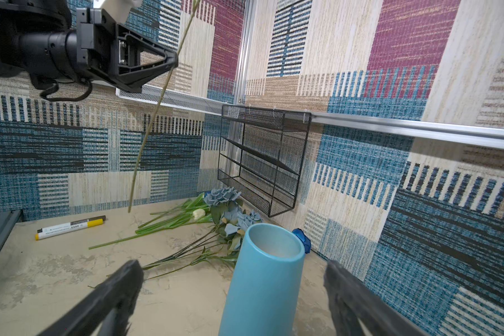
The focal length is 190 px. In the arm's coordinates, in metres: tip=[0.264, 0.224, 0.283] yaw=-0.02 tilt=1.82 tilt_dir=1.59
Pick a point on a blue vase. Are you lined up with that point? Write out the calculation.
Blue vase: pixel (260, 307)
Spot straight below the gripper: below the image
Gap right in the image ≈ 0.049 m
Gap up in the image ≈ 0.087 m
Image right, in the arm's axes = (cos(yaw), sin(yaw)) = (cos(-0.02), sin(-0.02)) = (1.000, -0.020)
Image up, in the arm's axes = (-sin(yaw), cos(yaw)) = (0.020, 1.000)
Move = gap right × image right + gap up × image up = 0.049 × (1.000, -0.020) + 0.087 × (0.020, 1.000) = (0.051, 0.086) m
New position = tip + move = (0.264, 0.224) + (0.051, 0.086) = (0.315, 0.310) m
Length of the move = √(0.051² + 0.086²) = 0.100 m
Lined up (within 0.02 m)? 0.100 ≥ 0.02, so no
